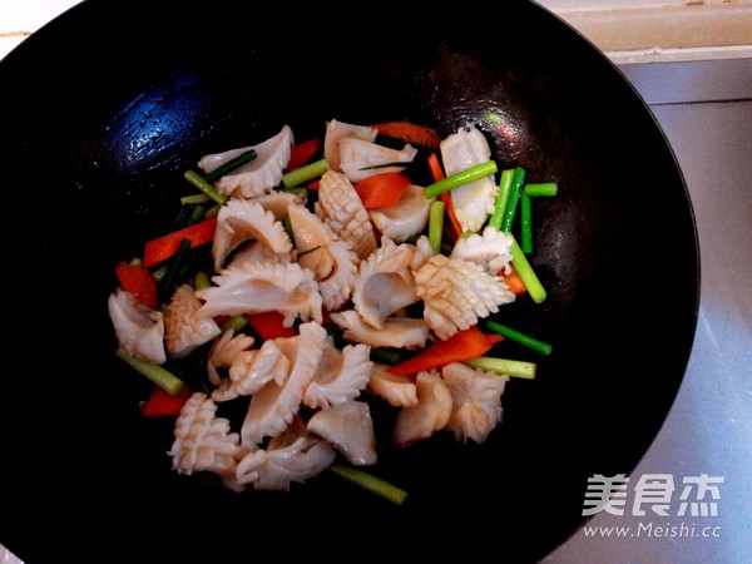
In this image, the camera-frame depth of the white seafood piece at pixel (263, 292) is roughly 46 centimetres.
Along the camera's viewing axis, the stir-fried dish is 46 centimetres out.
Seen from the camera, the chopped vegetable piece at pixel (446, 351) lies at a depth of 46 centimetres.
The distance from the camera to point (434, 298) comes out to 45 centimetres.
